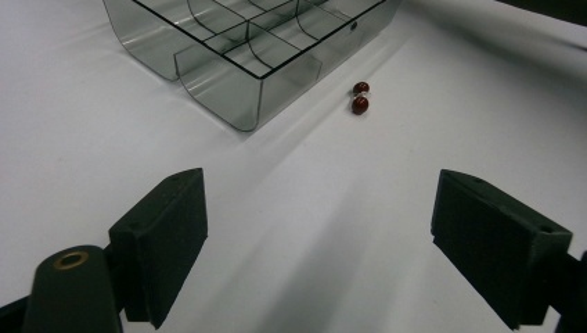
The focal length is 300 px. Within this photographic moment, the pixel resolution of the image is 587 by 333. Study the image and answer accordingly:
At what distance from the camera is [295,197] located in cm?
15.8

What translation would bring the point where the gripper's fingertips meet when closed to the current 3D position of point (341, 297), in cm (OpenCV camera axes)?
(1.1, 5.0, 1.9)

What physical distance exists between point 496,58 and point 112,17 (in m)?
0.326

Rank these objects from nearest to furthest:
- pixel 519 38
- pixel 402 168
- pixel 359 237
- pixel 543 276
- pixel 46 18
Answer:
pixel 543 276, pixel 359 237, pixel 402 168, pixel 46 18, pixel 519 38

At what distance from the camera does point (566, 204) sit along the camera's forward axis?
0.628 ft

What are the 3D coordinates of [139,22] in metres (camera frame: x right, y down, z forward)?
(-0.086, -0.080, 0.166)

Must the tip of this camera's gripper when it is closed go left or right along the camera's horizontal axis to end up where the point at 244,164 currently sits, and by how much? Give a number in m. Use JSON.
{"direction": "left", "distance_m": 0.036}

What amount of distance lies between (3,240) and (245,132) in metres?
0.117

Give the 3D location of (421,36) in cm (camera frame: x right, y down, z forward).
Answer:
(12.3, -12.5, 28.8)

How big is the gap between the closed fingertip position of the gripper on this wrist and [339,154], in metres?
0.071

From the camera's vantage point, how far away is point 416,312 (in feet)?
0.440

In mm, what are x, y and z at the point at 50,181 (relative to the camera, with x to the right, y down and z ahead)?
(-113, 7, 139)

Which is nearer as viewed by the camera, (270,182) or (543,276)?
(543,276)

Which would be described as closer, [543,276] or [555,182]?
[543,276]

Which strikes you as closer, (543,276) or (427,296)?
(543,276)

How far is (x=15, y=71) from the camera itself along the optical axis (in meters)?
0.173

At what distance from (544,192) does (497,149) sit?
1.52 inches

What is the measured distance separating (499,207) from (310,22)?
23.6 centimetres

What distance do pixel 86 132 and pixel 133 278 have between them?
0.129 m

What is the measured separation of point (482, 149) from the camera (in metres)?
0.208

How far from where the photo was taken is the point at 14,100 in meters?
0.161

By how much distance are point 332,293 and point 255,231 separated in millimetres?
45

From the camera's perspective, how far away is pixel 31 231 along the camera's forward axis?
12.4 cm

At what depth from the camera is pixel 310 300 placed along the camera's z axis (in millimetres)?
129

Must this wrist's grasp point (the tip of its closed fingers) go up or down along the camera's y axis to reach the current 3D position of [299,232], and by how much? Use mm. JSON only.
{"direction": "down", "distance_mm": 24}

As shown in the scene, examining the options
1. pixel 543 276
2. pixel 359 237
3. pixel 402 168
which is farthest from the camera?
pixel 402 168

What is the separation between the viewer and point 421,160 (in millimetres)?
191
